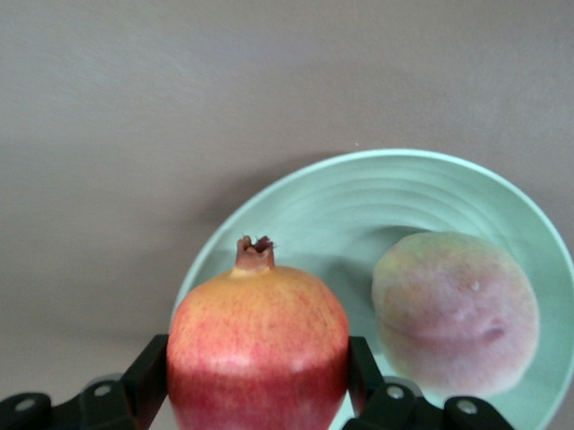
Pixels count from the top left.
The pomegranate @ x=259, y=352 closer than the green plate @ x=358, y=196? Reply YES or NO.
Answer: YES
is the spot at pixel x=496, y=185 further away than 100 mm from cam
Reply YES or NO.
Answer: YES
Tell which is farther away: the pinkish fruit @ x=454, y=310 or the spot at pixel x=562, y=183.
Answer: The spot at pixel x=562, y=183
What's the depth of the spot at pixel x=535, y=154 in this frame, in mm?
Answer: Approximately 206 mm
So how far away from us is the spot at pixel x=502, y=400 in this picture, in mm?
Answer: Approximately 220 mm
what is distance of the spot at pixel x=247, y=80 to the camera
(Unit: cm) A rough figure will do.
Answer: Approximately 19 cm
